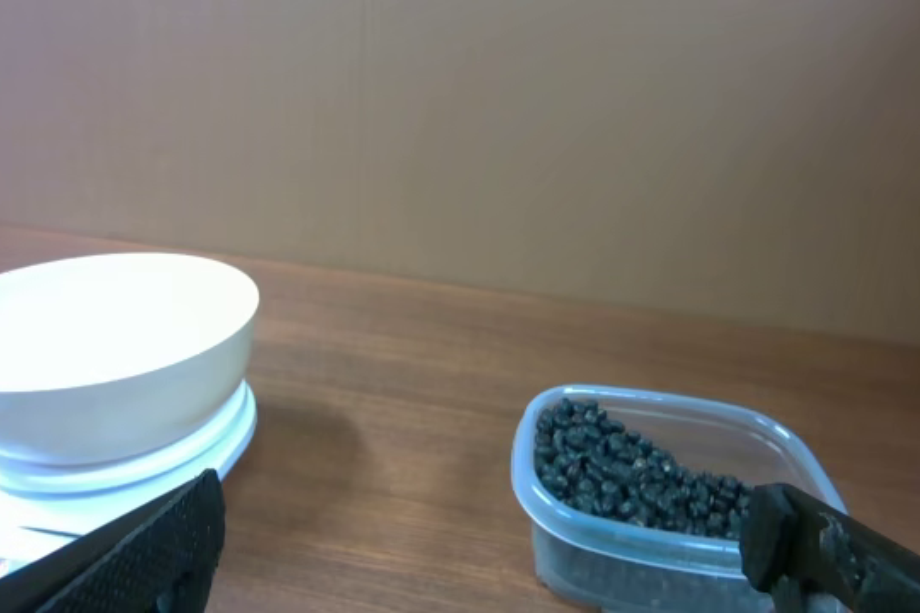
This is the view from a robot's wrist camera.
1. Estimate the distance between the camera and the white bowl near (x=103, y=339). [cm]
36.8 centimetres
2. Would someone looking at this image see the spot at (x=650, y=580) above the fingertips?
No
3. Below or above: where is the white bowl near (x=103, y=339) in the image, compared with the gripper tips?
Above
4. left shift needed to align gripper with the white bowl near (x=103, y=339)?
Yes
